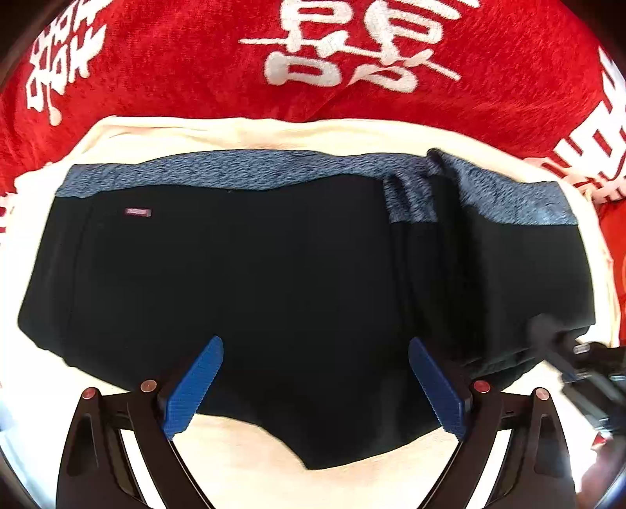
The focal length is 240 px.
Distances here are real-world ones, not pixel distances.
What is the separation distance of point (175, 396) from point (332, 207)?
0.448ft

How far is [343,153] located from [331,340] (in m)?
0.157

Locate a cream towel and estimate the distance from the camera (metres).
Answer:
[243,135], 0.201 metres

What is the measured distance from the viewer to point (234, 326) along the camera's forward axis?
136 mm

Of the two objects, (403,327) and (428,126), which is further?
(428,126)

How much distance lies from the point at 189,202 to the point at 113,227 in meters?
0.069

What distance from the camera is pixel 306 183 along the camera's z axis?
16.3 cm

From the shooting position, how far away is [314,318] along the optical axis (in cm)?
13.6

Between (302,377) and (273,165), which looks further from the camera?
(273,165)

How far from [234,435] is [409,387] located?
0.129 meters

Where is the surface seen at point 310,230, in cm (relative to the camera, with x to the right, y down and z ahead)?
(-0.2, -2.3, 15.3)

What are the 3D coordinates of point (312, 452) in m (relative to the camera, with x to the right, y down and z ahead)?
(-0.001, 0.104, 0.105)

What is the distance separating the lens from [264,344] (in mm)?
133

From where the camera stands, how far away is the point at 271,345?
0.133 metres

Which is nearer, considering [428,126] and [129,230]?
[129,230]

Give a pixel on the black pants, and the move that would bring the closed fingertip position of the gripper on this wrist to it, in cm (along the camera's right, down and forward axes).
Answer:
[274, 282], offset (-2.4, -2.5, 1.3)

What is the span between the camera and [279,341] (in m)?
0.133

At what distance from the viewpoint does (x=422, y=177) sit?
0.461ft

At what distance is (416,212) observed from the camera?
0.138 meters
